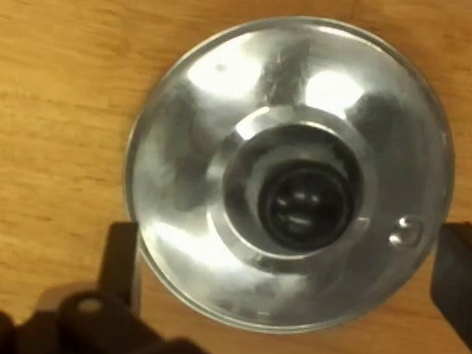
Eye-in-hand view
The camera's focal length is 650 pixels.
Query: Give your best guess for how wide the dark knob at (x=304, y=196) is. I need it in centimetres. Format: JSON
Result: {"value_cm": 2.5}
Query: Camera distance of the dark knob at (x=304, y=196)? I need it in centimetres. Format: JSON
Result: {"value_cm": 17.3}
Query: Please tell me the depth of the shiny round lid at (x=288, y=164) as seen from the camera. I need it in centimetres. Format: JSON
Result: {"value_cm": 17.5}
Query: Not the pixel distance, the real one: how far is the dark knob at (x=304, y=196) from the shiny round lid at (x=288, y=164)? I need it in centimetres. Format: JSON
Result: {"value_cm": 0.9}
